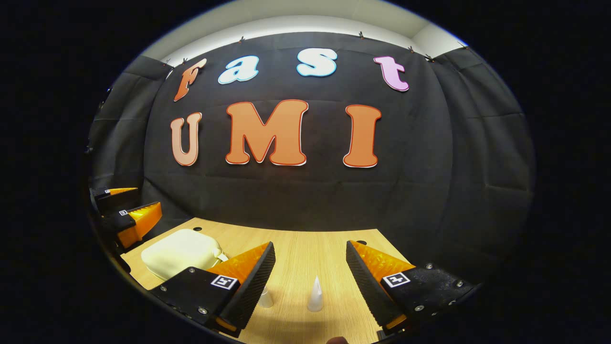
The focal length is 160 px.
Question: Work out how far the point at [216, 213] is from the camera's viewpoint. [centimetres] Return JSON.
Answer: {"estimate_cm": 71.2}

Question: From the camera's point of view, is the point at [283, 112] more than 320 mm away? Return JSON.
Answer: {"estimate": true}

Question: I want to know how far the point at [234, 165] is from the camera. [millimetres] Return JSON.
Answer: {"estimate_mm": 623}

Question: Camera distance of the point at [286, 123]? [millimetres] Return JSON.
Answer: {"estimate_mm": 566}

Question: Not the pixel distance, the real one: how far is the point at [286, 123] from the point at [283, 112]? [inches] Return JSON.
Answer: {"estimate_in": 2.3}

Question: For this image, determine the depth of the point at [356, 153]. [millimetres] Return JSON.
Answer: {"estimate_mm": 608}

